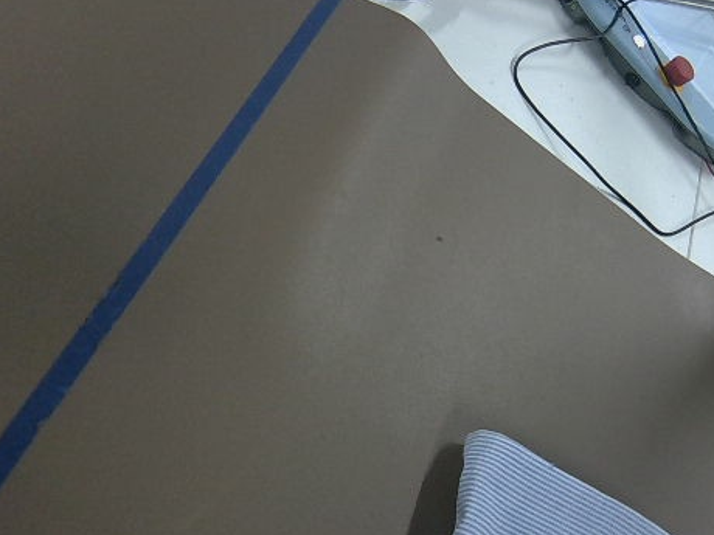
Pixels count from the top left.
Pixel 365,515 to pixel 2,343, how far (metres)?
0.164
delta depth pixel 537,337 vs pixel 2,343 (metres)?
0.128
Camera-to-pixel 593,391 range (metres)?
0.413
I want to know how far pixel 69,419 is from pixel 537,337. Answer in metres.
0.248
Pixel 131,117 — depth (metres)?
0.341
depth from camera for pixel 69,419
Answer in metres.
0.280
